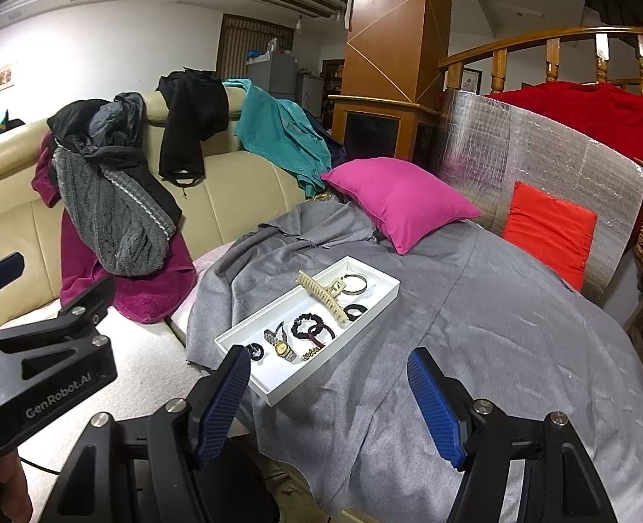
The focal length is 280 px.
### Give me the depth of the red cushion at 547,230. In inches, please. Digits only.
32.2

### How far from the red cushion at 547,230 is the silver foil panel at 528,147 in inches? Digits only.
14.0

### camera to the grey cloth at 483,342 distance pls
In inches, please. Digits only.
18.7

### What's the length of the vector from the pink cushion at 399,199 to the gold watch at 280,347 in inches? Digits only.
20.1

